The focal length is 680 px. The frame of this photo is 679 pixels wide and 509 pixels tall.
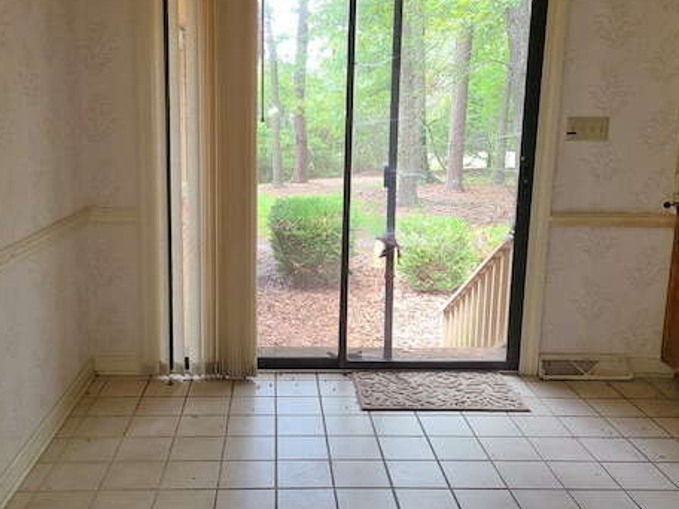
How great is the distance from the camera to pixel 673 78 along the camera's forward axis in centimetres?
330

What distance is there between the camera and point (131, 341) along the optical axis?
3.29 metres

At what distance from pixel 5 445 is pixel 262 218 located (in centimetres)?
155

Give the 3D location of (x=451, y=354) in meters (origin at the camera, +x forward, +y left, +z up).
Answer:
(3.61, -0.59, -0.53)

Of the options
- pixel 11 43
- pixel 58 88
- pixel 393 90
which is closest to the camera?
pixel 11 43

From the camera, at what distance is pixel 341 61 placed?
3.21m

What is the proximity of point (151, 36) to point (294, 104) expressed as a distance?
0.72 meters

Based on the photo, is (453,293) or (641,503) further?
(453,293)

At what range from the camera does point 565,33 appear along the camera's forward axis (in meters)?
3.20

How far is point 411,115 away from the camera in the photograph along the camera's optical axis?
10.8 feet

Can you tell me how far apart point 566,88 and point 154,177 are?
1.98 m

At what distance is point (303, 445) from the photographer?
8.76 feet

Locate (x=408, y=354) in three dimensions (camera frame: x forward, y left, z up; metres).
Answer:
(3.56, -0.36, -0.52)

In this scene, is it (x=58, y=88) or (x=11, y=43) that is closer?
(x=11, y=43)

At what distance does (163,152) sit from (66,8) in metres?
0.73

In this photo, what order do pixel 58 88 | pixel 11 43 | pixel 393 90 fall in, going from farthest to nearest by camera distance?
pixel 393 90 → pixel 58 88 → pixel 11 43

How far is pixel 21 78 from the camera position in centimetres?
234

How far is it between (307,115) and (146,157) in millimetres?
782

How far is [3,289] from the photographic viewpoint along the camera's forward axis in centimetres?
219

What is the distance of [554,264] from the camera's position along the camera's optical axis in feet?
11.3

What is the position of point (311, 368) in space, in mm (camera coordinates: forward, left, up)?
(3461, 142, -580)

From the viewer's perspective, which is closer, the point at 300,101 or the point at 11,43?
the point at 11,43

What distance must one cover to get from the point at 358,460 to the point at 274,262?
1154mm
